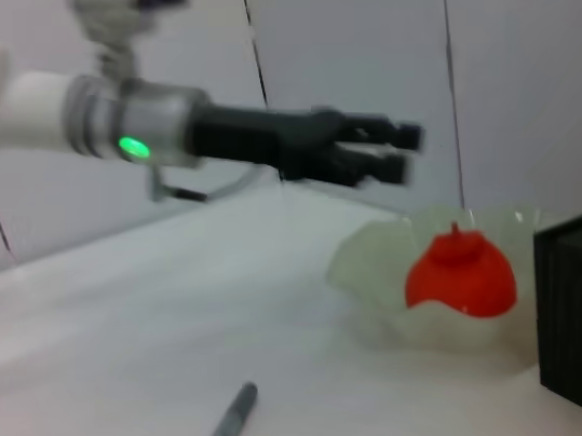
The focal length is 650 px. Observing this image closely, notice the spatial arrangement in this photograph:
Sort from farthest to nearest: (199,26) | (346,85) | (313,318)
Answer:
(199,26) → (346,85) → (313,318)

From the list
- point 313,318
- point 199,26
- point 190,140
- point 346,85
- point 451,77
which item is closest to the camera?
point 190,140

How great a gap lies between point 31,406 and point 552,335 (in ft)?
1.30

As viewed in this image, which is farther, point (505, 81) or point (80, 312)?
point (80, 312)

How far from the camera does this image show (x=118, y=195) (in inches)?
36.83

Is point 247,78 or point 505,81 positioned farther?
point 247,78

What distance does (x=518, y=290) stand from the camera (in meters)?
0.54

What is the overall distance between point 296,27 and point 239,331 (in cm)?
46.2

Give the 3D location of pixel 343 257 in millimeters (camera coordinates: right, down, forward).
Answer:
(47, 35, 573)

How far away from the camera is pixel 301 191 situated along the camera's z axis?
0.98 meters

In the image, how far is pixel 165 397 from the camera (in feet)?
1.65

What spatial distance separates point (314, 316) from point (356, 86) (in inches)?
13.25

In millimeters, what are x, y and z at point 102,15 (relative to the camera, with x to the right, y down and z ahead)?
(-127, -136, 455)

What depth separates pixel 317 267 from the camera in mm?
694

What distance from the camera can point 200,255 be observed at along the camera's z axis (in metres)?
0.79

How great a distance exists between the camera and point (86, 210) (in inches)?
36.21

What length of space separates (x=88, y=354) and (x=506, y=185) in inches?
16.80

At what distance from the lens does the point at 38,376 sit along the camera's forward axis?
57.3 cm

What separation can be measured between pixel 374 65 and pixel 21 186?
0.48 m

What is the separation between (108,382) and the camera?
1.776 ft

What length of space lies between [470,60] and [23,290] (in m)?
0.56

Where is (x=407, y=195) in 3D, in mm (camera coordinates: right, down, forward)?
(141, -27, 785)
